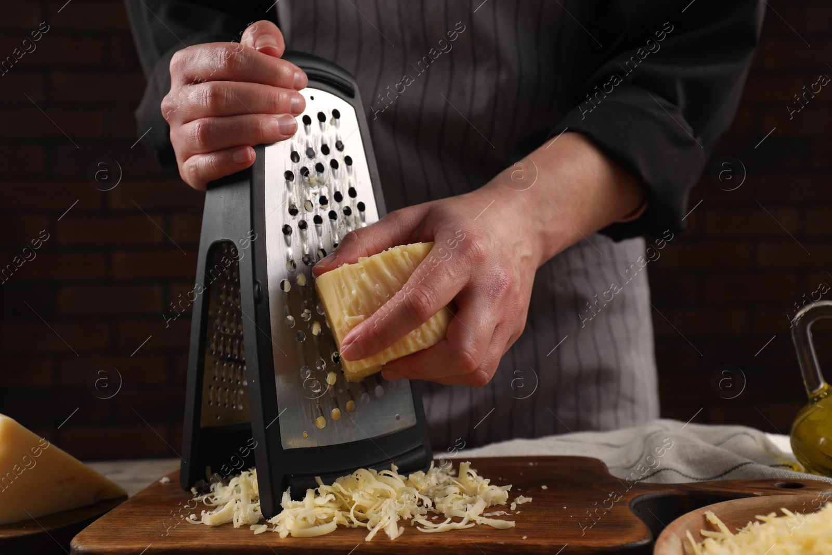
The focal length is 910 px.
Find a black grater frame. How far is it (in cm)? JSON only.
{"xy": [260, 342], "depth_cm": 45.9}
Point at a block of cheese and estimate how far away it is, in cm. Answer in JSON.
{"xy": [368, 297], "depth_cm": 45.9}
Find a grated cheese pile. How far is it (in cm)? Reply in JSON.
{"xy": [364, 503], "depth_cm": 44.6}
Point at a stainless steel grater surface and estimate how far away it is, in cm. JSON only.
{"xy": [299, 241], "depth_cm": 48.4}
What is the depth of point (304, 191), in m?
0.492
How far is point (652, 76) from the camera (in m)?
0.599
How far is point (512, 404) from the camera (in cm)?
71.5
